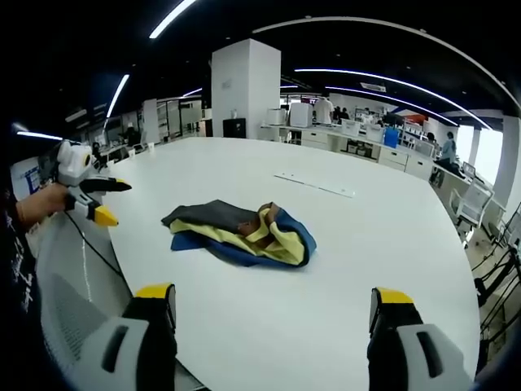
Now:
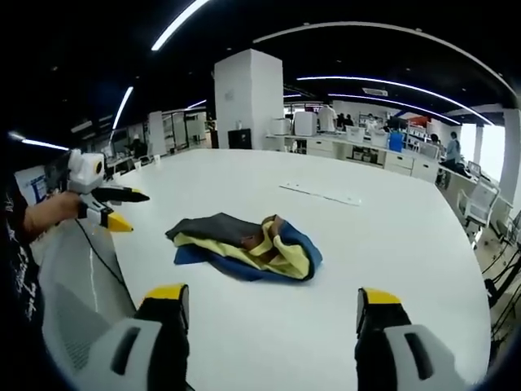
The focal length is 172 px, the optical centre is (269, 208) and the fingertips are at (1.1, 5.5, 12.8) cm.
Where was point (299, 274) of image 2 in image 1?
[294, 260]
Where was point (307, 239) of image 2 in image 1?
[302, 227]
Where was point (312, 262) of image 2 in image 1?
[307, 249]
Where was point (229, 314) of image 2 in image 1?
[226, 300]
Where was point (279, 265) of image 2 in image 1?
[275, 251]
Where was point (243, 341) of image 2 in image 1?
[240, 327]
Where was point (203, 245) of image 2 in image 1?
[200, 231]
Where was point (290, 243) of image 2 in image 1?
[286, 230]
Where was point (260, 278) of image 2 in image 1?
[256, 263]
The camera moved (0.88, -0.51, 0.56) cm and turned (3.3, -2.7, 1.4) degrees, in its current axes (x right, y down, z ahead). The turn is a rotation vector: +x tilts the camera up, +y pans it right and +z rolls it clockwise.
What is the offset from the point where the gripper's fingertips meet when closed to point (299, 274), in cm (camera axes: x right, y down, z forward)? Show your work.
In image 1: (294, 260)
Lens distortion: small
Without the rotation = (294, 260) rotated by (-3.3, 2.7, -1.4) degrees = (304, 271)
Disparity in x = 304 - 299 = 5 px, too small to triangulate
Estimated depth ≈ 25.7 cm
Right of the camera ≈ 4.7 cm
Down from the camera ≈ 10.6 cm
Offset = (right, down, depth) - fingertips = (4.7, 10.6, 25.7) - (1.1, 5.5, 12.8) = (3.6, 5.1, 12.9) cm
Would closing now pinch that exact spot? no
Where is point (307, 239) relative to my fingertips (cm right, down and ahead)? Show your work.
In image 1: (302, 227)
Lens distortion: small
Without the rotation = (302, 227) rotated by (-3.3, 2.7, -1.4) degrees = (311, 236)
Disparity in x = 311 - 307 = 4 px, too small to triangulate
Estimated depth ≈ 28.7 cm
Right of the camera ≈ 6.5 cm
Down from the camera ≈ 5.4 cm
Offset = (right, down, depth) - fingertips = (6.5, 5.4, 28.7) - (1.1, 5.5, 12.8) = (5.4, -0.1, 15.9) cm
Would closing now pinch that exact spot? no
